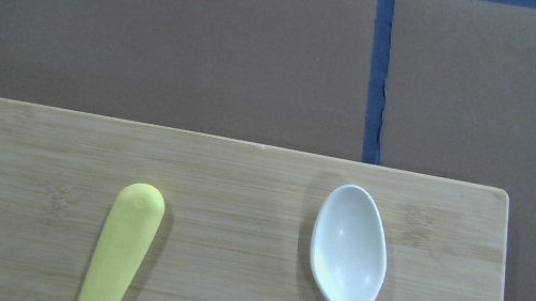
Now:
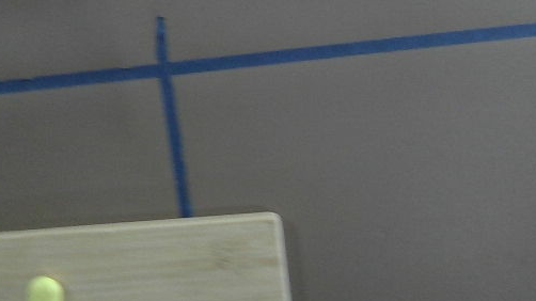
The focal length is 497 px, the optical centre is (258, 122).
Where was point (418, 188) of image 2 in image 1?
out of view
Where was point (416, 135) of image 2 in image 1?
out of view
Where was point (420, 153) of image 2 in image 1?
out of view
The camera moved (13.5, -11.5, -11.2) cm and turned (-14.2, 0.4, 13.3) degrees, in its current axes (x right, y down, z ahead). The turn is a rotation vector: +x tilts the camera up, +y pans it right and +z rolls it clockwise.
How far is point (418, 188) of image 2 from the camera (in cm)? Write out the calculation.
Same point in image 1: out of view, so can't triangulate
Depth ≈ 36.5 cm
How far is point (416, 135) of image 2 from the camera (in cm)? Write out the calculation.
Same point in image 1: out of view, so can't triangulate
Depth ≈ 36.5 cm
